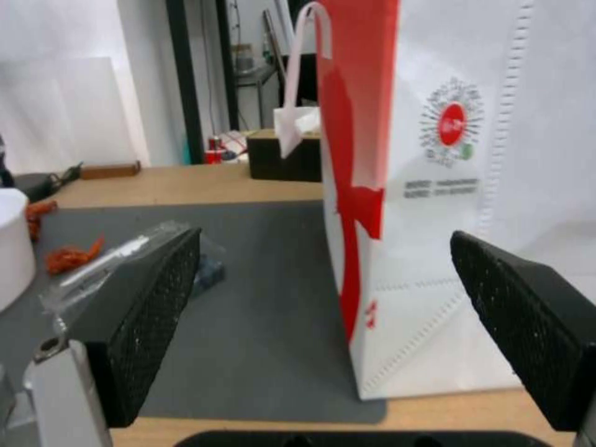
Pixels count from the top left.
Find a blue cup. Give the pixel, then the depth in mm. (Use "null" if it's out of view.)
null

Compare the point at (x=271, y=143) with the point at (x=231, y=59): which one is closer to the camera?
The point at (x=271, y=143) is closer to the camera.

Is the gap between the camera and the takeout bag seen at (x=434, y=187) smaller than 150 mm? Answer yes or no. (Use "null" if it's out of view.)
no

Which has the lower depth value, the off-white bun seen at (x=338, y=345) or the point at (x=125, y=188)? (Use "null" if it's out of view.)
null

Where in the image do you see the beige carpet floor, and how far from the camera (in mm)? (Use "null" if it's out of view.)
null

